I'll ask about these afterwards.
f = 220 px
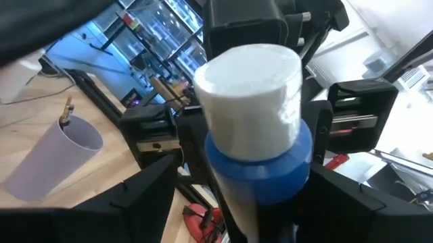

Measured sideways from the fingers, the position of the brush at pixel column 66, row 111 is 24.0 cm left.
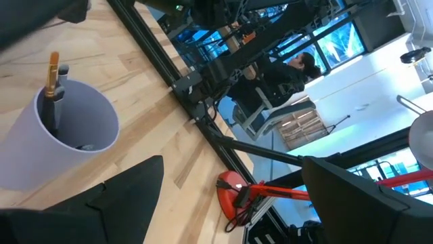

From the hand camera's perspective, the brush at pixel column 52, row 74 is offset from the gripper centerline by 3.2 cm up.
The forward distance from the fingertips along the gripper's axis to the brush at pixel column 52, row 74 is 8.7 cm.
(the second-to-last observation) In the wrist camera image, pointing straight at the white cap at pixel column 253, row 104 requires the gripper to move up.
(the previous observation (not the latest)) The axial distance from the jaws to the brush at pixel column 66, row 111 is 21.6 cm.
